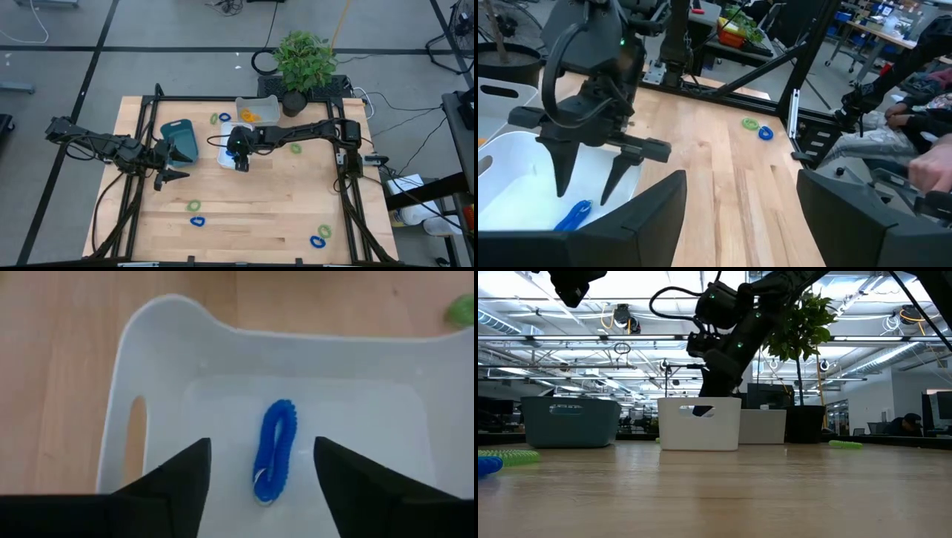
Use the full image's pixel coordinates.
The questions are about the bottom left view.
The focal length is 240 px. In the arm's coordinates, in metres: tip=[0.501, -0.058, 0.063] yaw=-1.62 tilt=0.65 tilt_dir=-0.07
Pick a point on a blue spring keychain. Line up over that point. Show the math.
Blue spring keychain: at (273, 449)
Going straight down, the gripper lands at: (251, 457)
Gap right in the picture ~ 0.015 m
Gap up in the picture ~ 0.006 m
Picture right, in the arm's axes = (cos(yaw), sin(yaw)) = (cos(-1.62), sin(-1.62)) = (-0.049, -0.999)
Picture up, in the arm's axes = (-sin(yaw), cos(yaw)) = (0.999, -0.049)
Move = gap right * picture right + gap up * picture up = 0.015 * (-0.049, -0.999) + 0.006 * (0.999, -0.049) = (0.005, -0.015) m
New position = tip + move = (0.501, -0.058) + (0.005, -0.015) = (0.506, -0.073) m
Length of the move = sqrt(0.005**2 + (-0.015)**2) = 0.016 m
Lined up to begin with (within 0.02 m)? 0.016 < 0.02, so yes
